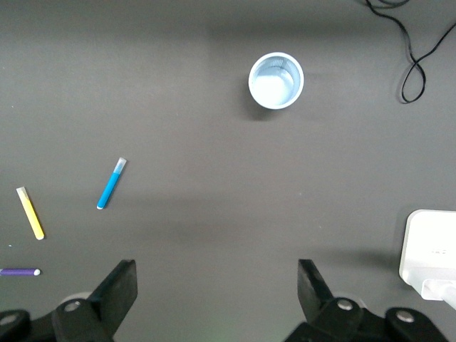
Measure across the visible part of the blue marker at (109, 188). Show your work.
Real size ~ 13.4 cm
Edge pixels: (99, 209), (124, 158)
Size in pixels = sqrt((124 - 99)**2 + (209 - 158)**2) = 57 px
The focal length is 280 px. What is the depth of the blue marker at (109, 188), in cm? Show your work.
Distance from the camera = focal length * real size / size in pixels = 280 * 13.4 / 57 = 65.8 cm
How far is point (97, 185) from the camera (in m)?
0.630
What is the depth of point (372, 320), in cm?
10.2
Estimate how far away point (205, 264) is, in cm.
64.4
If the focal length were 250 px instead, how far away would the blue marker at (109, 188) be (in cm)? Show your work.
Distance from the camera = focal length * real size / size in pixels = 250 * 13.4 / 57 = 58.8 cm
